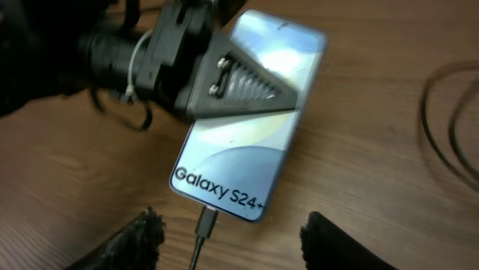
Work out how far the gripper fingertips are from the phone.
A. 53 millimetres
B. 150 millimetres
C. 89 millimetres
D. 31 millimetres

C

